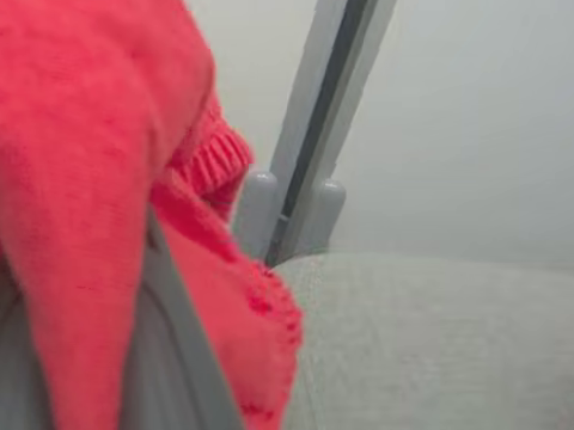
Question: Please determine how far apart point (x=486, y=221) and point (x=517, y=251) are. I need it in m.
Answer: 0.068 m

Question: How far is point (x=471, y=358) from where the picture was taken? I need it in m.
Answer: 0.376 m

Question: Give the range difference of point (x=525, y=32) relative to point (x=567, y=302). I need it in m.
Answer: 0.226 m

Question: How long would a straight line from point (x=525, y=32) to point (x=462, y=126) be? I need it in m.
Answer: 0.115 m

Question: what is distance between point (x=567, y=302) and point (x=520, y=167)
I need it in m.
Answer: 0.357 m

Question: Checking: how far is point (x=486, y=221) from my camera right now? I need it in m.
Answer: 0.824 m

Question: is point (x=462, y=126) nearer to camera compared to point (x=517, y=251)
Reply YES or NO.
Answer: YES

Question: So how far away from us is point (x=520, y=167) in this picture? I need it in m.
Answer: 0.783 m

